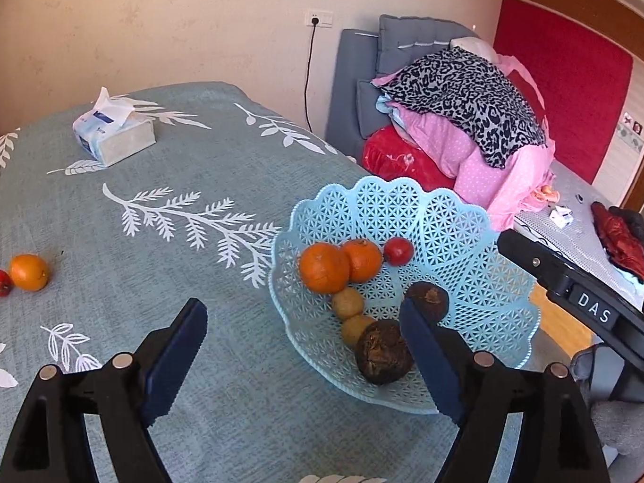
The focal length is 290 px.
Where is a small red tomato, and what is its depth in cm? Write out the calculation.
Position in the image: (399, 250)
Edges: (398, 237), (398, 266)
Apparent size = 266 - 237 = 29 px
Actual size ≈ 2.6 cm
Depth = focal length * actual size / apparent size = 290 * 2.6 / 29 = 26.0 cm
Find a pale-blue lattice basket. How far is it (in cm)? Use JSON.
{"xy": [453, 240], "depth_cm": 25.9}
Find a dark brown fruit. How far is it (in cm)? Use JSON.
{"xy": [383, 357], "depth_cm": 15.2}
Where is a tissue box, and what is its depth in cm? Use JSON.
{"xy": [110, 141], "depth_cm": 31.6}
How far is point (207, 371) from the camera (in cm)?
17.4
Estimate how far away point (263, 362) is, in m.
0.18
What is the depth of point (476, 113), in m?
1.07
